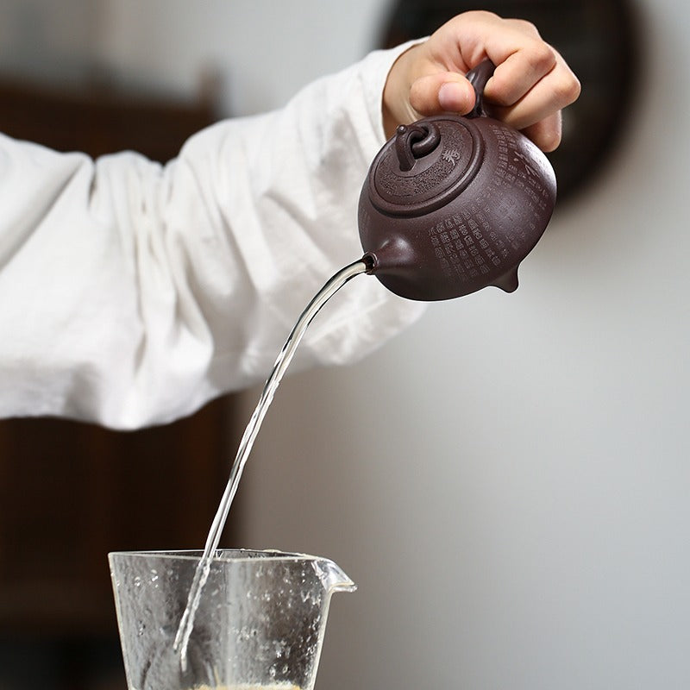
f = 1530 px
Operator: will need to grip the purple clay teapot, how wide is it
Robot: Roughly 9.3cm.
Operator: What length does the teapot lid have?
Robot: Roughly 5.9cm at its longest.
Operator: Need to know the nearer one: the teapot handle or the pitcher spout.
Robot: The pitcher spout is nearer the lens.
